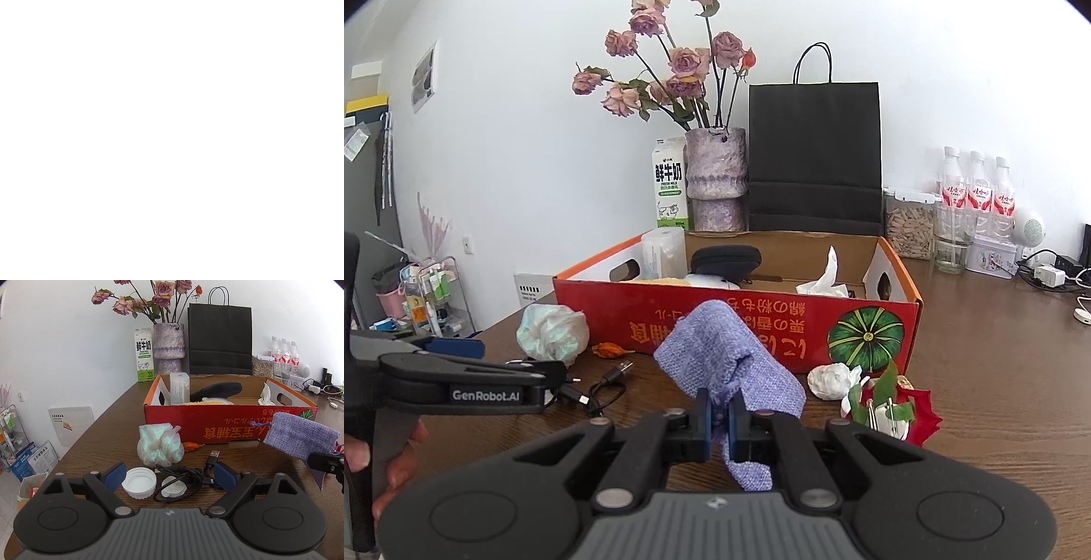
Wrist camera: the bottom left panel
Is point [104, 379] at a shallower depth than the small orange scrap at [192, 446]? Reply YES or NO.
NO.

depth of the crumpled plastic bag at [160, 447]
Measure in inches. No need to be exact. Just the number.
8

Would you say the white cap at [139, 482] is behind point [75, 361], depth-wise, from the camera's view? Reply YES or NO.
NO.

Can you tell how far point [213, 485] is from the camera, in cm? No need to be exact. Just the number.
18

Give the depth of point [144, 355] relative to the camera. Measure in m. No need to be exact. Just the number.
0.62

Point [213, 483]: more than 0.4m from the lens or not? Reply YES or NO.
NO.

